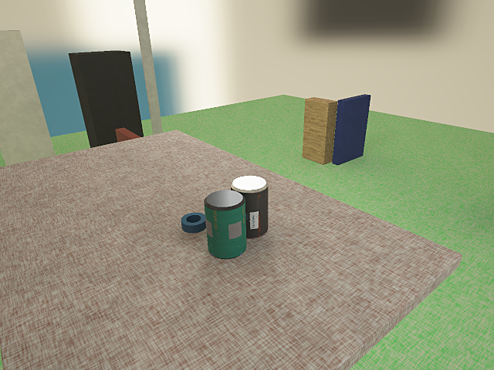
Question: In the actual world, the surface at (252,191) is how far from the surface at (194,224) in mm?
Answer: 151mm

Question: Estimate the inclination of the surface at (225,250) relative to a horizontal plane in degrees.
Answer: 90°

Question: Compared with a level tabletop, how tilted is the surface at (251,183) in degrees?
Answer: 0°

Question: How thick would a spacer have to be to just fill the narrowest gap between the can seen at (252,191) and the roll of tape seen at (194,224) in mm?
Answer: 58mm

